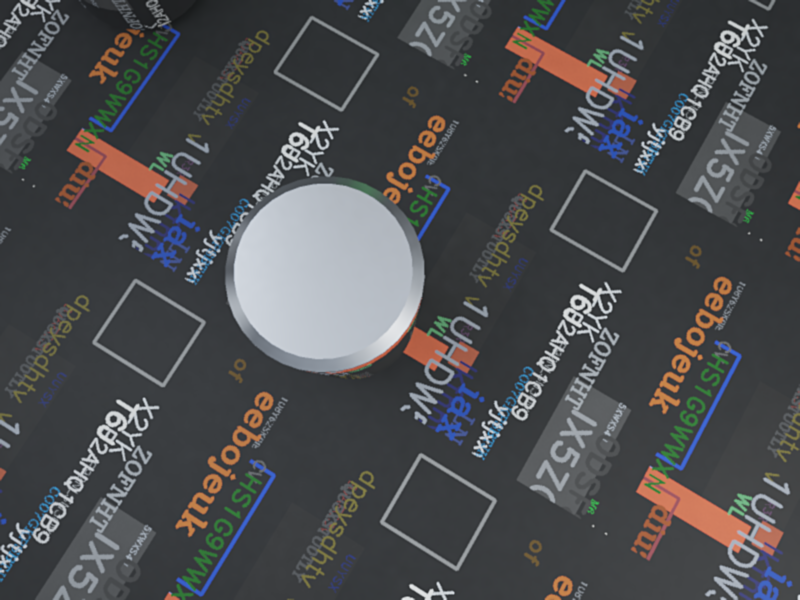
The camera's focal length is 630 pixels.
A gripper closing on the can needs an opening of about 6 cm.
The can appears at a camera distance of 20 cm.
